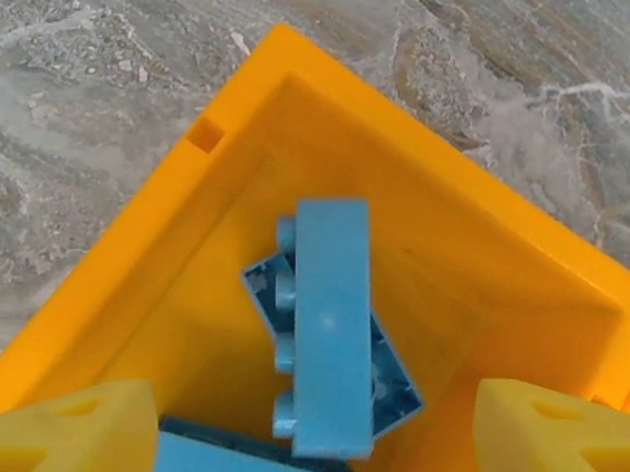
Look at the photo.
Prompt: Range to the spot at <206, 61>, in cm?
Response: About 22.3 centimetres

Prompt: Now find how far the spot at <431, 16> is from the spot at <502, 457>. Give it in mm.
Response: About 198 millimetres

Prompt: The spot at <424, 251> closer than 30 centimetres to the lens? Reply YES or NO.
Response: YES

